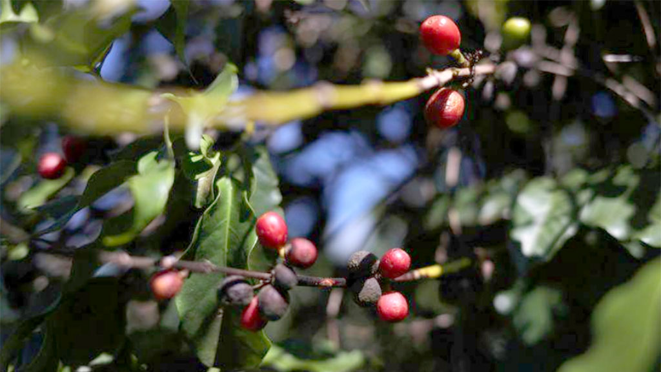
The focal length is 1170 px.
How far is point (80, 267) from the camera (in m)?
0.469
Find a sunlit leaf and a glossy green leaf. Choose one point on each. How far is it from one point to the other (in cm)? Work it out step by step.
Sunlit leaf: at (143, 200), depth ≈ 41.0 cm
Glossy green leaf: at (200, 289), depth ≈ 45.9 cm
Difference in the image plane ≈ 3.8 cm
Depth difference = 45.9 − 41.0 = 4.9 cm
Distance = √(difference in the image plane² + depth difference²) = √(3.8² + 4.9²) = 6.2 cm
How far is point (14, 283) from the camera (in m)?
0.556
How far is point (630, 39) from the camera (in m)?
0.612
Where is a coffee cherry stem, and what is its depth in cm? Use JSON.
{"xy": [211, 267], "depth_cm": 41.7}
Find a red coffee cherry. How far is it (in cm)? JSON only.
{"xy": [440, 34], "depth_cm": 43.0}
